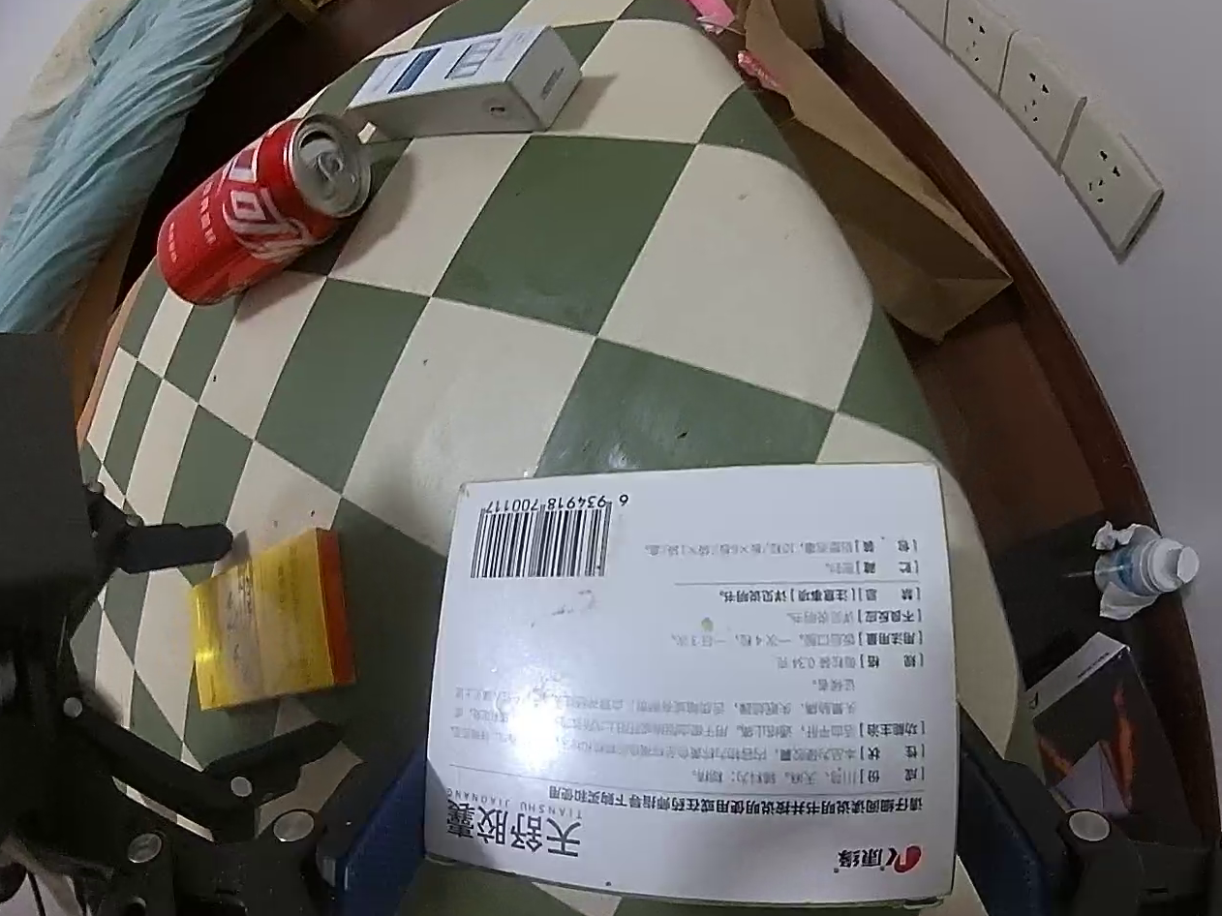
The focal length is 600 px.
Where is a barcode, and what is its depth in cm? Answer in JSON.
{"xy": [541, 542], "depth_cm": 9.7}
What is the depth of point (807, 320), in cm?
15.8
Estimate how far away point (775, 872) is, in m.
0.074
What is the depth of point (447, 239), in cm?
19.6
